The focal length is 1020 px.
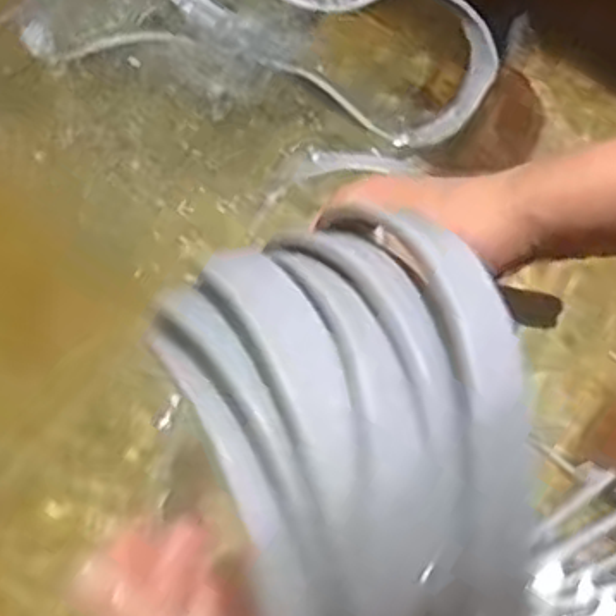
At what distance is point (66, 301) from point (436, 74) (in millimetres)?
373

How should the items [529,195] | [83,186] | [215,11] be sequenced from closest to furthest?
[529,195] → [83,186] → [215,11]

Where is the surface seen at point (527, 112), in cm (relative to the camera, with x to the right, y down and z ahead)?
(19.2, -17.0, 87.1)

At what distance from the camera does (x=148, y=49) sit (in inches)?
33.11

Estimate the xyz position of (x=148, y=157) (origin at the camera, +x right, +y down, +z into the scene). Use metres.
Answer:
(-0.124, -0.117, 0.786)

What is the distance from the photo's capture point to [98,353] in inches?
31.17

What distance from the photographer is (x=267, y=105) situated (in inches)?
32.11

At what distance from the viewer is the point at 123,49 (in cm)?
84.3

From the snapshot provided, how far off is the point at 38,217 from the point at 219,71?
7.44 inches

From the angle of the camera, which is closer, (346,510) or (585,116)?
(346,510)

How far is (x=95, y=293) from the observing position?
791 mm

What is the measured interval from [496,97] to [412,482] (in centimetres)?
60.8

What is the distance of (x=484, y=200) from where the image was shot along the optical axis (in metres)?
0.409

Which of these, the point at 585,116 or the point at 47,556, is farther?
the point at 585,116

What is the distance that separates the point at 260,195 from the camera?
2.547 feet

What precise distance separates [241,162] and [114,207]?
0.104 m

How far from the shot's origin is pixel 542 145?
0.876m

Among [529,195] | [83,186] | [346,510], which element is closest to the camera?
[346,510]

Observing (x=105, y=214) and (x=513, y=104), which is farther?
(x=513, y=104)

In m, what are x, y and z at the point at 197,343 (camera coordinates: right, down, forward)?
(-0.037, 0.012, 0.346)

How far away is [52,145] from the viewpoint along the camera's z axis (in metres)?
0.786

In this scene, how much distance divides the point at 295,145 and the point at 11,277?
0.243m

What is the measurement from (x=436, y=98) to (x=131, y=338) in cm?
33.5
